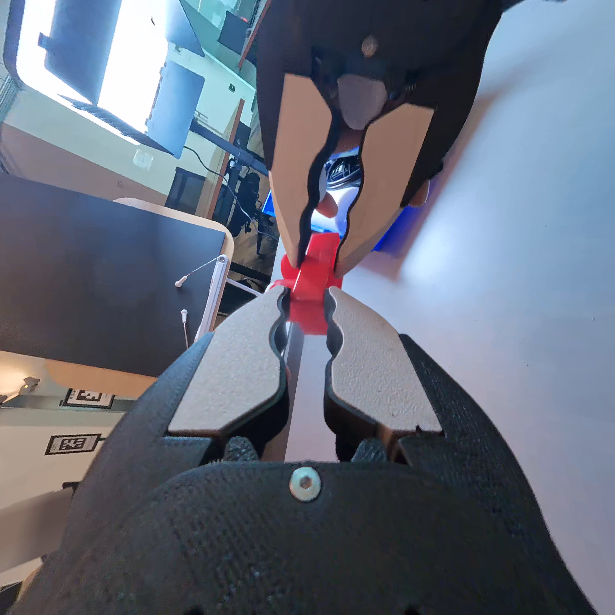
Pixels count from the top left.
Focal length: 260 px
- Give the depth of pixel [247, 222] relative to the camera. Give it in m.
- Somewhere near 2.352 metres.
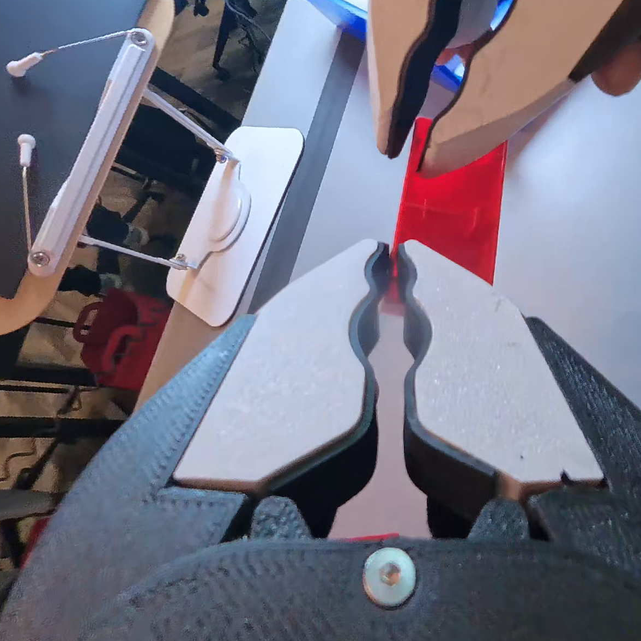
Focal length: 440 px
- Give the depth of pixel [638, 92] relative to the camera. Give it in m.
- Somewhere near 0.219 metres.
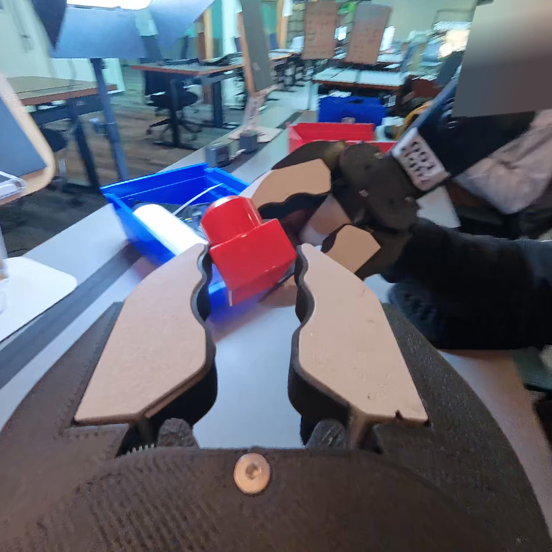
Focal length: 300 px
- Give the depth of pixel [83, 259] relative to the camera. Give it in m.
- Somewhere near 0.496 metres.
